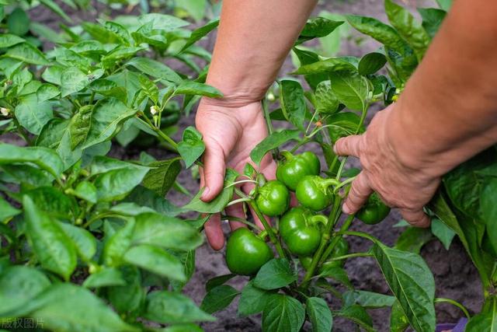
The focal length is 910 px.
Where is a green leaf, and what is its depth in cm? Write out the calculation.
Location: (49, 241)
Endpoints: (22, 198), (70, 275)
Size in the image = sqrt((70 - 22)^2 + (275 - 198)^2) = 91 px
Real size ≈ 8.2 cm
Depth = focal length * real size / size in the image = 910 * 8.2 / 91 = 82.0 cm
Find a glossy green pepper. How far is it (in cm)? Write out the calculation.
Location: (300, 231)
Endpoints: (295, 207), (307, 255)
Size in the image = sqrt((307 - 295)^2 + (255 - 207)^2) = 49 px
Real size ≈ 6.0 cm
Depth = focal length * real size / size in the image = 910 * 6.0 / 49 = 111.4 cm
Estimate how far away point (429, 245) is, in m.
1.43
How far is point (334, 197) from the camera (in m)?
1.12
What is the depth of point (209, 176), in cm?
111.4
